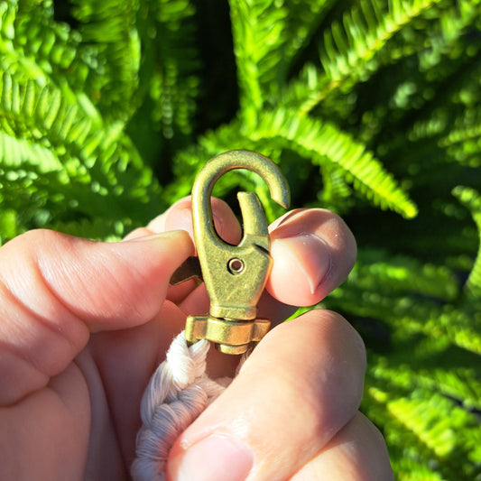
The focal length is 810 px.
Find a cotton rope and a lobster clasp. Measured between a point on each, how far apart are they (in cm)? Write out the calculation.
Cotton rope: pixel (172, 405), depth: about 15.3 cm
Lobster clasp: pixel (229, 261), depth: about 15.1 cm
Offset in the image plane: about 2.9 cm
Depth offset = 15.3 - 15.1 = 0.2 cm
Straight-line distance = sqrt(offset in the image plane^2 + depth offset^2) = sqrt(2.9^2 + 0.2^2) = 2.9 cm
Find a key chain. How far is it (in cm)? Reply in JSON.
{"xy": [223, 318], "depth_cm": 15.1}
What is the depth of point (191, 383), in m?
0.15
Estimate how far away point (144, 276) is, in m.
0.15
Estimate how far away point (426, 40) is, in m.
0.22
